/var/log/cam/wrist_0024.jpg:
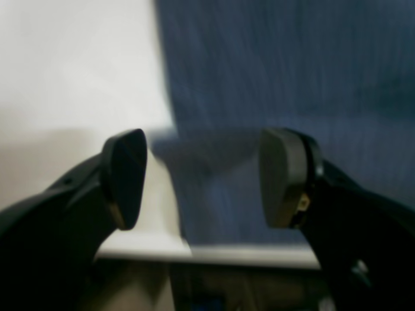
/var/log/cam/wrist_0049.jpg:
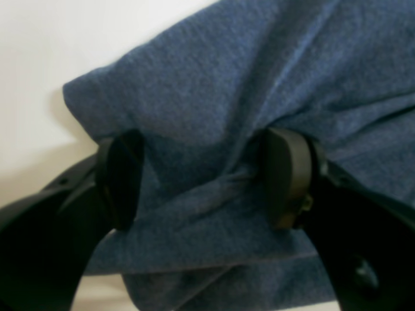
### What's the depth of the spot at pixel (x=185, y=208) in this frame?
About 10.8 cm.

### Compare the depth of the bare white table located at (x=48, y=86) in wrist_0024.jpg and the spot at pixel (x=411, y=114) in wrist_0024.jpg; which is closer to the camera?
The spot at pixel (x=411, y=114) in wrist_0024.jpg is closer to the camera.

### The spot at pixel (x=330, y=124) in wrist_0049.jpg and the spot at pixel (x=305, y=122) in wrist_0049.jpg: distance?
I'd say 1.1 cm.

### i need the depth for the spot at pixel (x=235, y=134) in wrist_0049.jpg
About 10.9 cm from the camera.

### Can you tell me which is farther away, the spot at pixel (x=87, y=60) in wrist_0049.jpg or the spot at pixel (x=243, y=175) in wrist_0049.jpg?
The spot at pixel (x=87, y=60) in wrist_0049.jpg is further away.

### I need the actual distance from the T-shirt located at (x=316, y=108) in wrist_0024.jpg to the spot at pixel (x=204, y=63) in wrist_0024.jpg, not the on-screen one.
Estimated: 7.3 cm.

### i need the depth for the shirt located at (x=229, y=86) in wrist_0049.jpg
Approximately 10.4 cm.

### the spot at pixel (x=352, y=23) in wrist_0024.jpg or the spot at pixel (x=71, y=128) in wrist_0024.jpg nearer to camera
Closer: the spot at pixel (x=352, y=23) in wrist_0024.jpg

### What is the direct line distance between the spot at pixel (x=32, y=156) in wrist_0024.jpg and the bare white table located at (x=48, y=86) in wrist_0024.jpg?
It's about 7.2 cm.

